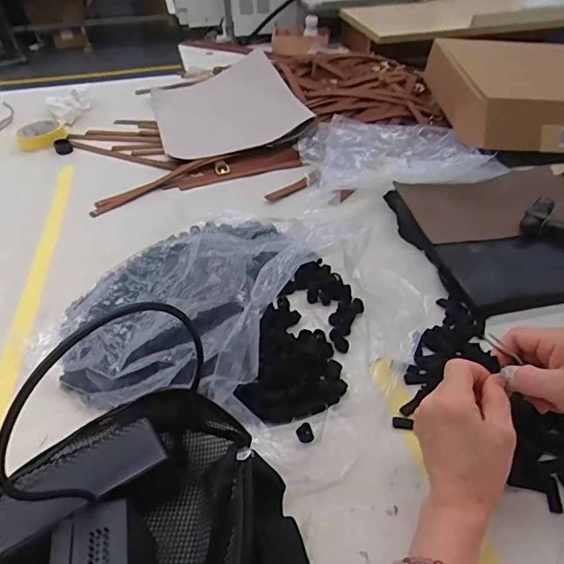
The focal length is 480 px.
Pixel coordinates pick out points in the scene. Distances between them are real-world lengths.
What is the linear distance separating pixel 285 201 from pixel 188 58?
1115mm

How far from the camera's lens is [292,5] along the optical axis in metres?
1.566

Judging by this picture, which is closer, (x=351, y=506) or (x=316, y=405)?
(x=351, y=506)

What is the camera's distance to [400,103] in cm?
100.7

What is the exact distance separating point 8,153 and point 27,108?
213mm

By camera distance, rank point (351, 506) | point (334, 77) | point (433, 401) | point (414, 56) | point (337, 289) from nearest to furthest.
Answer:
1. point (433, 401)
2. point (351, 506)
3. point (337, 289)
4. point (334, 77)
5. point (414, 56)

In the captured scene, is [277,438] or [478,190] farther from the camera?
[478,190]

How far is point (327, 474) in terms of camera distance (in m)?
0.414

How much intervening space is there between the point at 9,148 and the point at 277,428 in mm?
825

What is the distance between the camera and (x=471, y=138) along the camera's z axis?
3.439ft

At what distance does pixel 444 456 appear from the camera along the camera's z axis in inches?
13.65

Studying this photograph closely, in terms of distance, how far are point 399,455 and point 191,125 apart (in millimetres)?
975

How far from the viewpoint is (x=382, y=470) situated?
1.373 ft

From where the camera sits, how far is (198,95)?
1102 mm

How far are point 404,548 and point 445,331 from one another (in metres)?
0.237

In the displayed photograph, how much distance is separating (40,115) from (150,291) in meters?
0.738

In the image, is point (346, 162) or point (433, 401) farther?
point (346, 162)

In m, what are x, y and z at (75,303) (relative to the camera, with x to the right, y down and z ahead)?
(-0.246, 0.026, 0.573)

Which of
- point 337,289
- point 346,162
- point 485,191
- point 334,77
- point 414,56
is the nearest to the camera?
point 337,289

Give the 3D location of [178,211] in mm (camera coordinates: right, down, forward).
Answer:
(-163, -110, 753)

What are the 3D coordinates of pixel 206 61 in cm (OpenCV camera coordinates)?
(-25.5, -74.2, 161.7)

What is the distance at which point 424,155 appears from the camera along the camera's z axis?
879 millimetres

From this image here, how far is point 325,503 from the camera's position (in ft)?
1.311
